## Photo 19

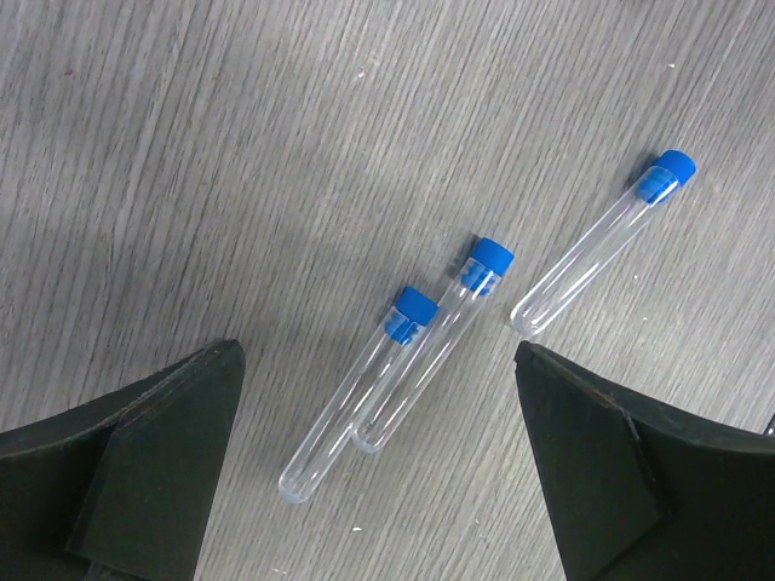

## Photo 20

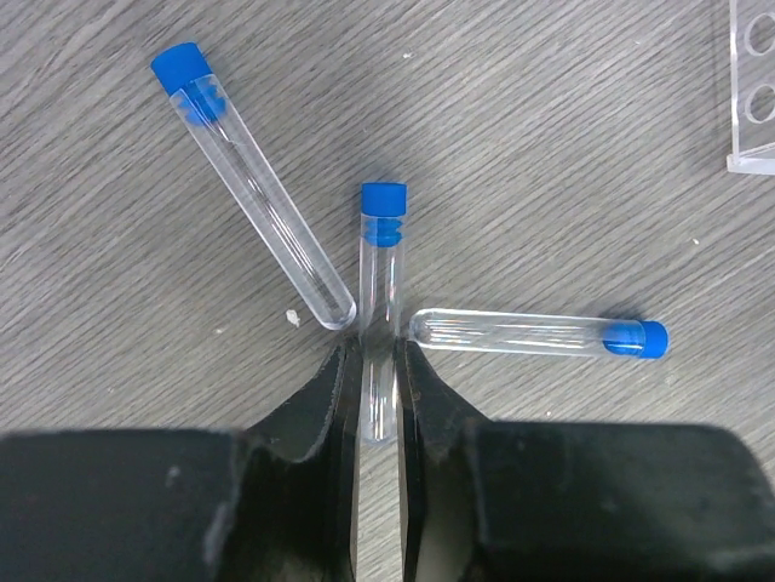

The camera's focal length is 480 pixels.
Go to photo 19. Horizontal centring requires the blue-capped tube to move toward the left.
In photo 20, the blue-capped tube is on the left.
